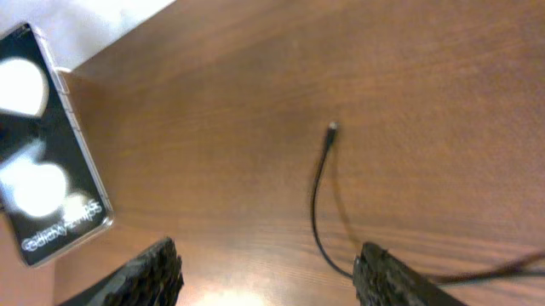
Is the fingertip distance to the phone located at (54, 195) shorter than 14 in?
Yes.
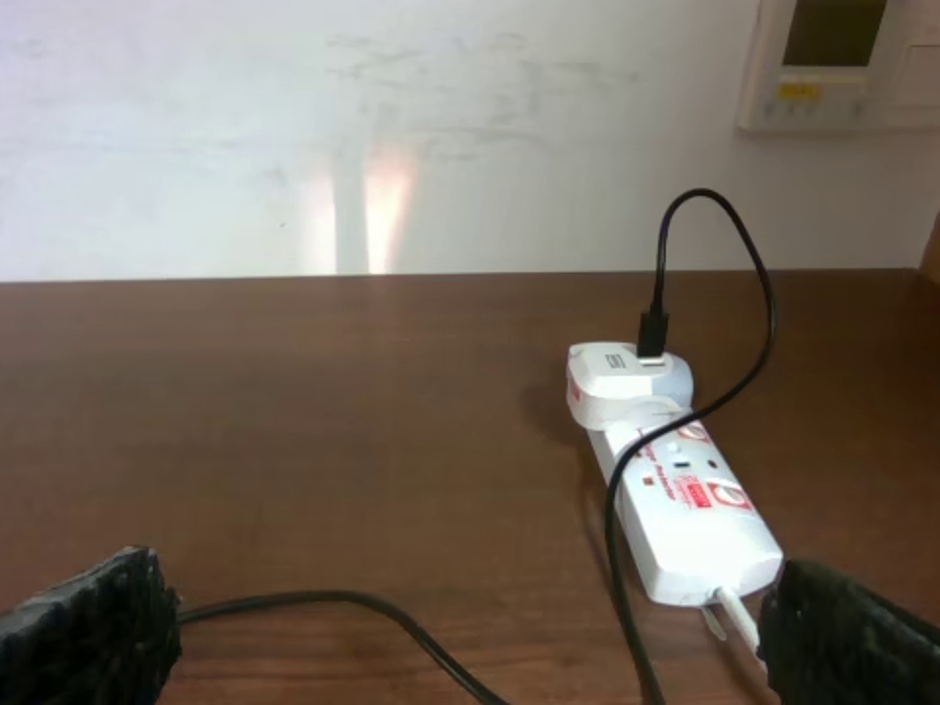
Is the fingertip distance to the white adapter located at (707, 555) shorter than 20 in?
Yes.
